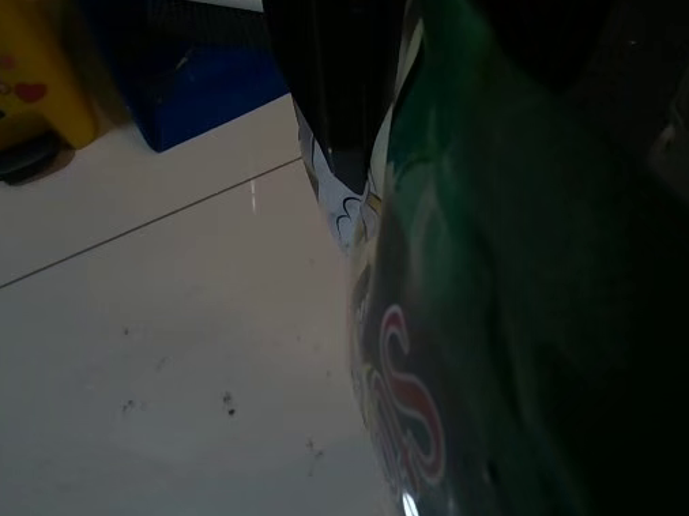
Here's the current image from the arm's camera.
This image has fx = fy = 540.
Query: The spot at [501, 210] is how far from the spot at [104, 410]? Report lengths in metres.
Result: ~0.504 metres.
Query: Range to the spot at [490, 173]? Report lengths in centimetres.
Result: ~6.6 centimetres.
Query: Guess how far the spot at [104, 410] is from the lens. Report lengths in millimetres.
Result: ~490 millimetres.
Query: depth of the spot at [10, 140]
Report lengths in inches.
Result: ~22.8 inches.
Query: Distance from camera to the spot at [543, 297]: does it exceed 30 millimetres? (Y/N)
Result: Y.
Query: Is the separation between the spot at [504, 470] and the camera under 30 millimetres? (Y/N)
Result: N.
